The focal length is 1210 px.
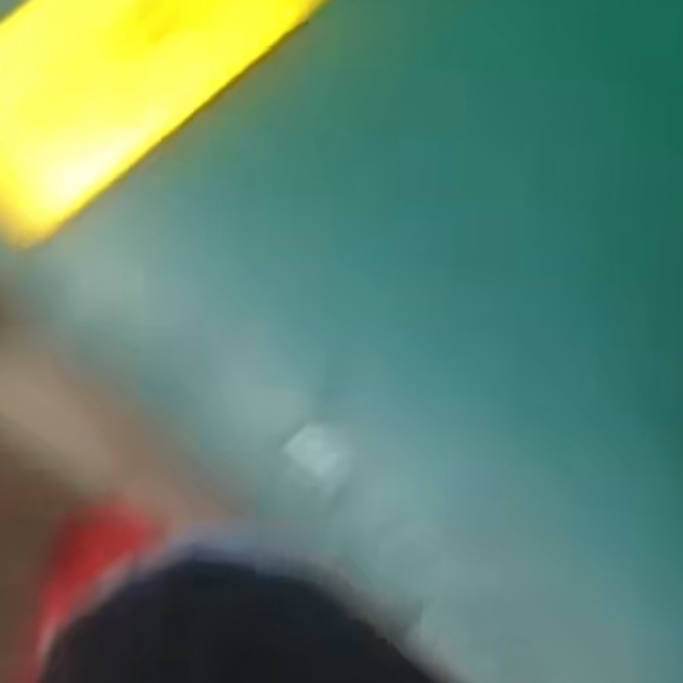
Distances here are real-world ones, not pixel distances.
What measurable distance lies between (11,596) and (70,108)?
0.900 m

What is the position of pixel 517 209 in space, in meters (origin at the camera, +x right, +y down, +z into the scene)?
(0.088, -0.067, 0.615)

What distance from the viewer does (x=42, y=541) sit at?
1.240 metres

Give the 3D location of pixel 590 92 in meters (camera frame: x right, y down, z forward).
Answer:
(0.120, -0.121, 0.593)

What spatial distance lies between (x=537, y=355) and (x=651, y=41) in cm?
16.1

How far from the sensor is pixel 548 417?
2.032 feet

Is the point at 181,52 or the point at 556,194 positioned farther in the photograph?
the point at 556,194

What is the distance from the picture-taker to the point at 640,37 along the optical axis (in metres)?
0.579

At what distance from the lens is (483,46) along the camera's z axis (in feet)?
1.980

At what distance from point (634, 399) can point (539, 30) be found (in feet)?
0.610

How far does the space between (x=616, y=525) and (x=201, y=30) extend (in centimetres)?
32.0

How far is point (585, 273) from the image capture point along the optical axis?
60.9 cm

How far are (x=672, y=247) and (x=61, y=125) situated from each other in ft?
0.993

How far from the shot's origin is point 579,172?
1.977 feet

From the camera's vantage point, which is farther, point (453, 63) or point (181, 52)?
point (453, 63)

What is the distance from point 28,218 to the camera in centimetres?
44.0

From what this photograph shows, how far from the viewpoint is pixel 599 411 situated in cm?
61.0

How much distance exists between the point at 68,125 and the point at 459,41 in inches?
9.40

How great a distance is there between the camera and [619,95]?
0.589m

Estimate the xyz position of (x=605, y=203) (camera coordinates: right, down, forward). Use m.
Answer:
(0.129, -0.067, 0.600)

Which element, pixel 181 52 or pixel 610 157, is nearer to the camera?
pixel 181 52
